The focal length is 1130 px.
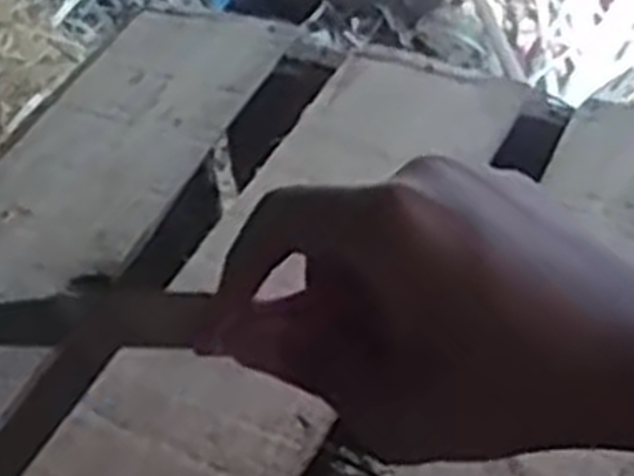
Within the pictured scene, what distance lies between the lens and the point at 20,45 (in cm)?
102.2

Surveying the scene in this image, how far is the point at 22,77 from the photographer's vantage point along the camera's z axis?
99.5 cm

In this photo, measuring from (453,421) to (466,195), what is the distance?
2.61 inches

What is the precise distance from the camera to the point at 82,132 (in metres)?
0.555

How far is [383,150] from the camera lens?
547mm

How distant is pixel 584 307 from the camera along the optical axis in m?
0.325

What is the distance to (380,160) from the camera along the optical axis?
1.783 ft

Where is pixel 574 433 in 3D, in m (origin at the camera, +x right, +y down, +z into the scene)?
(0.074, 0.057, 0.328)

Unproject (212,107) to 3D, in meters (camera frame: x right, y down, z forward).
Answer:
(-0.053, -0.064, 0.570)

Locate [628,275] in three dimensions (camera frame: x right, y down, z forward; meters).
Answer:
(0.089, 0.012, 0.338)

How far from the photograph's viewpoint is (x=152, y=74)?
591mm

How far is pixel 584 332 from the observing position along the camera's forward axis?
0.324m

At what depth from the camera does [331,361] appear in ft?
1.151
